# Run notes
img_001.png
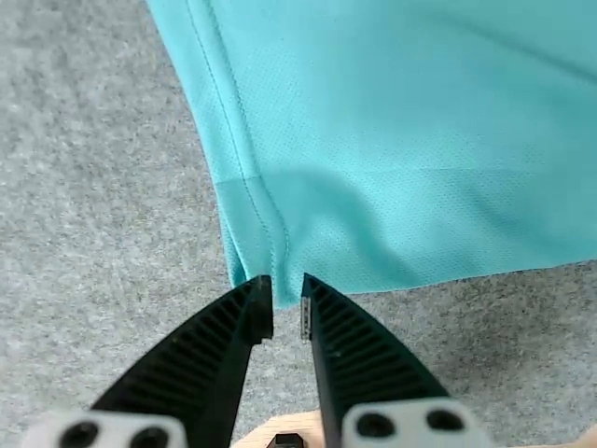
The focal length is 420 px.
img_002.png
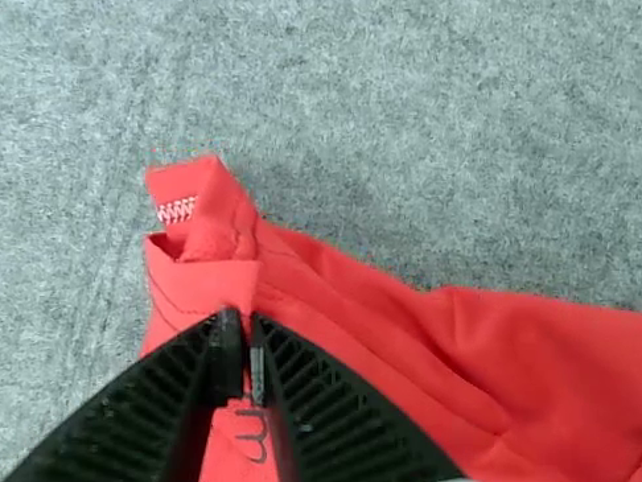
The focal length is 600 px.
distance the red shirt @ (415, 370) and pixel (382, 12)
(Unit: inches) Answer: 5.7in
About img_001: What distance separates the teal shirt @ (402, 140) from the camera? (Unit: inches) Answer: 7.0in
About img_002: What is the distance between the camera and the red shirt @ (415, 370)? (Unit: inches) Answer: 8.2in
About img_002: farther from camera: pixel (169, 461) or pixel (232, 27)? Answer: pixel (232, 27)
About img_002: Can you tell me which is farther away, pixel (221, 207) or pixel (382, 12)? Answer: pixel (382, 12)
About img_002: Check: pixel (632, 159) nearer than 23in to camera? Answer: yes
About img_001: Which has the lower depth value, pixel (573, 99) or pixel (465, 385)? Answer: pixel (573, 99)
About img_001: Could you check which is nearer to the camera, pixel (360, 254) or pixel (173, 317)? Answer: pixel (360, 254)
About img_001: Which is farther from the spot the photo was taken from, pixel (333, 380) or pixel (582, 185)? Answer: pixel (582, 185)
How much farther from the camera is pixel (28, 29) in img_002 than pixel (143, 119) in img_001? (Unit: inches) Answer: 2.3in
